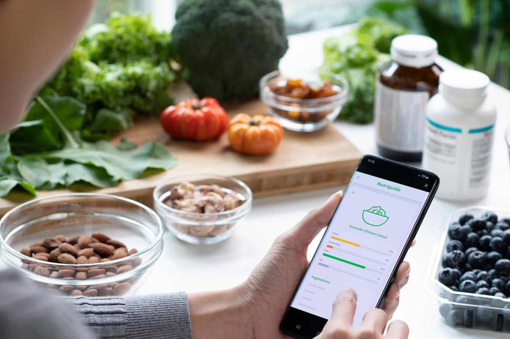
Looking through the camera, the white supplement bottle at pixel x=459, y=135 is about 96.2 centimetres away.
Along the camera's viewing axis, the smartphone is 78.4 centimetres out.
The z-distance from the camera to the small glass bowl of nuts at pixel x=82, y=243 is 85.1 centimetres.
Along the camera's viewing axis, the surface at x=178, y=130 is 106.8 centimetres out.
